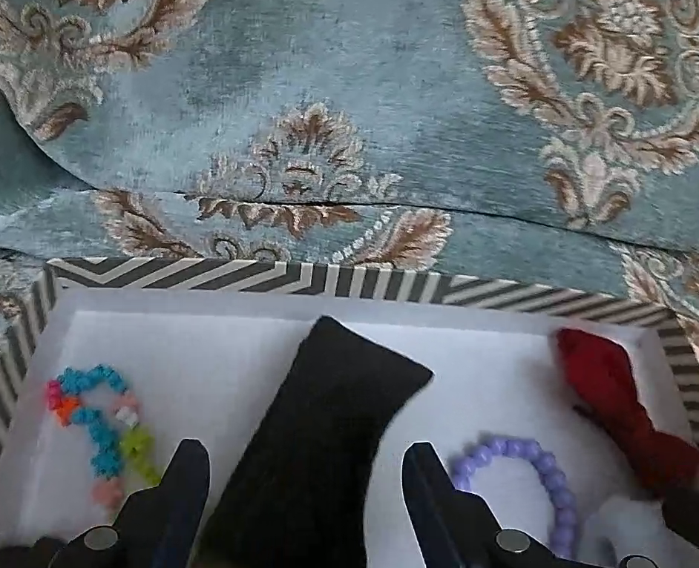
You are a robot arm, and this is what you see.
Q: How far off is the spot at 401,327 from whoever took this picture in centimeters? Answer in JSON.
A: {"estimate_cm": 21.7}
Q: How far does the spot at 187,205 lie from the point of view of this shot in centimeters? Answer in JSON.
A: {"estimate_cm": 22.8}
Q: What's the depth to the spot at 266,238 in centimeters? Answer in JSON.
A: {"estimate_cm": 22.1}
Q: What's the depth to the spot at 121,177 in centimeters? Answer in JSON.
A: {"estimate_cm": 23.2}
Q: Could you tell me how far apart the spot at 693,422 and the spot at 121,177 really are in centimeters? Answer in JSON.
A: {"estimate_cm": 34.4}
